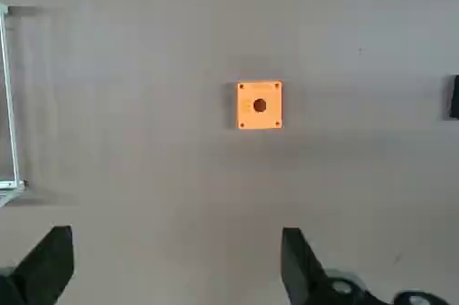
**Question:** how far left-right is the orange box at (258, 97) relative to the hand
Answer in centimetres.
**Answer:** The sideways correction needed to align the end effector with the orange box at (258, 97) is 9.9 centimetres right.

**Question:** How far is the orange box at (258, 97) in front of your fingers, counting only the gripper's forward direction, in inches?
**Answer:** In the pointing direction, the distance still to close between the jaws and the orange box at (258, 97) is 17.0 inches.

